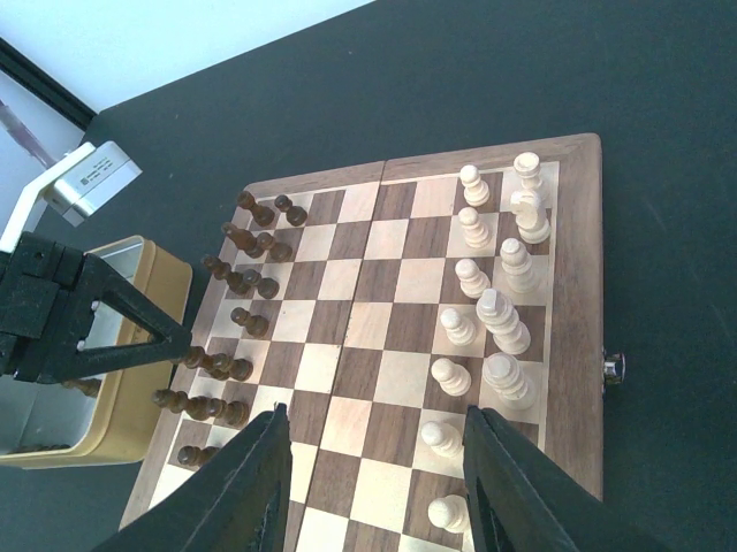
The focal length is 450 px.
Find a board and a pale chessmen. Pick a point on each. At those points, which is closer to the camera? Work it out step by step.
Board: pixel (349, 347), depth ≈ 27.8 cm
Pale chessmen: pixel (498, 313), depth ≈ 19.4 cm
Compare the depths: 19.4 < 27.8
Answer: pale chessmen
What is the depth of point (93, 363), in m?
0.235
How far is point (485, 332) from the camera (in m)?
0.244
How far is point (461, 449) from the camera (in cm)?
22.3
